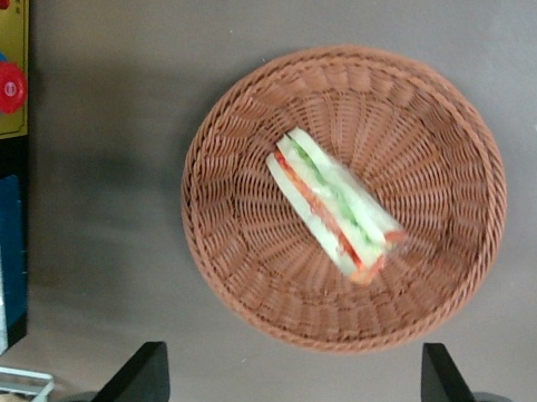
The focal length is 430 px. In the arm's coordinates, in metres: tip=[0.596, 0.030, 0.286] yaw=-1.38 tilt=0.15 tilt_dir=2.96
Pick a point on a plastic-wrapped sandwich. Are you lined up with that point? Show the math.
Plastic-wrapped sandwich: pixel (355, 232)
Going straight down, the gripper lands at: (326, 203)
Error right in the image ≈ 0.023 m
Error up in the image ≈ -0.016 m
Image right, in the arm's axes = (cos(yaw), sin(yaw)) = (cos(-1.38), sin(-1.38)) = (0.190, -0.982)
Image up, in the arm's axes = (-sin(yaw), cos(yaw)) = (0.982, 0.190)
Move = error right × image right + error up × image up = 0.023 × (0.190, -0.982) + (-0.016) × (0.982, 0.190) = (-0.011, -0.026) m
Goal = tip + move = (0.596, 0.030) + (-0.011, -0.026) = (0.585, 0.004) m
Distance to move = √((-0.011)² + (-0.026)²) = 0.028 m
Lined up (within 0.02 m)? 0.028 ≥ 0.02, so no
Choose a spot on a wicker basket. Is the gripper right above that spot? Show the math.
Wicker basket: pixel (378, 109)
Going straight down, the gripper lands at: (326, 203)
Error right in the image ≈ 0.045 m
Error up in the image ≈ 0.068 m
Image right, in the arm's axes = (cos(yaw), sin(yaw)) = (cos(-1.38), sin(-1.38)) = (0.190, -0.982)
Image up, in the arm's axes = (-sin(yaw), cos(yaw)) = (0.982, 0.190)
Move = error right × image right + error up × image up = 0.045 × (0.190, -0.982) + 0.068 × (0.982, 0.190) = (0.075, -0.031) m
Goal = tip + move = (0.596, 0.030) + (0.075, -0.031) = (0.671, -0.001) m
Distance to move = √(0.075² + (-0.031)²) = 0.081 m
Lined up (within 0.02 m)? 0.081 ≥ 0.02, so no
